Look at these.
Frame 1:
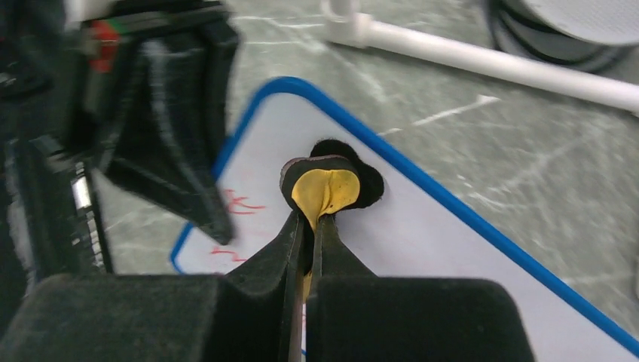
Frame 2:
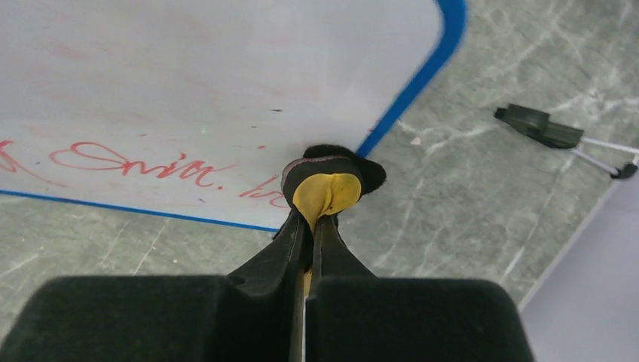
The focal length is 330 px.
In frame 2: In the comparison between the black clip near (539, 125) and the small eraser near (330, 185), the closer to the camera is the small eraser.
